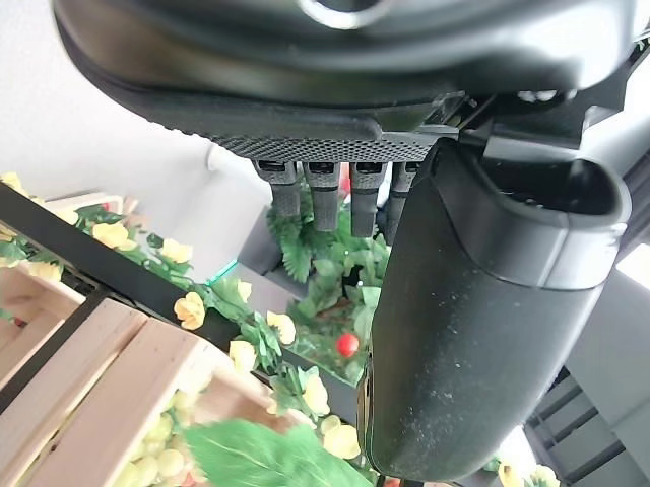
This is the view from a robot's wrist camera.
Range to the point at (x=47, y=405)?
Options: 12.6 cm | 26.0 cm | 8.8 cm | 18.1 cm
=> 26.0 cm
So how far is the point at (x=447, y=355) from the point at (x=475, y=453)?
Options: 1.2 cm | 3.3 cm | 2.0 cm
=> 3.3 cm
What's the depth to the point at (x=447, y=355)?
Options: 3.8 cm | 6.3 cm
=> 6.3 cm
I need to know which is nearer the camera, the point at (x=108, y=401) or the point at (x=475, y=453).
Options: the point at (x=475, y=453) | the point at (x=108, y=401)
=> the point at (x=475, y=453)
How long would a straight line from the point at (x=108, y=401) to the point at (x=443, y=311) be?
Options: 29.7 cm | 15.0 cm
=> 29.7 cm
